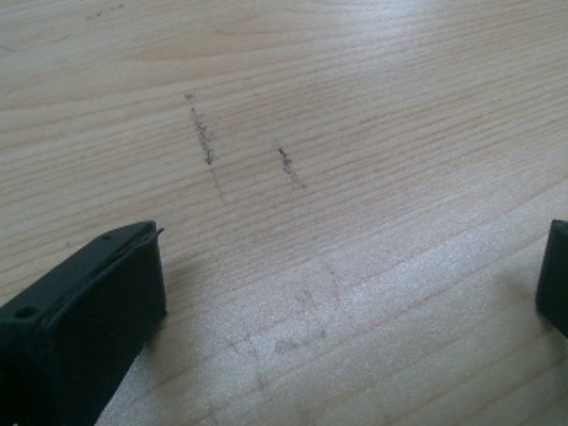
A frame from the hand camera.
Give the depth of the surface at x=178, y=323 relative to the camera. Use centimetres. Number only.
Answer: 9.6
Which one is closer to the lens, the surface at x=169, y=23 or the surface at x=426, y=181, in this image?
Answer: surface at x=426, y=181
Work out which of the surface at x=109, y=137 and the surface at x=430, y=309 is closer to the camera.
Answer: surface at x=430, y=309
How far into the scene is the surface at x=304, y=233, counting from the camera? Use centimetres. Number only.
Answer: 10.4
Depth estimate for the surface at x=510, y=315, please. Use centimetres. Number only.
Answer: 9.1
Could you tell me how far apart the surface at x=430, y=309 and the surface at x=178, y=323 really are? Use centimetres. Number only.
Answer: 6.2
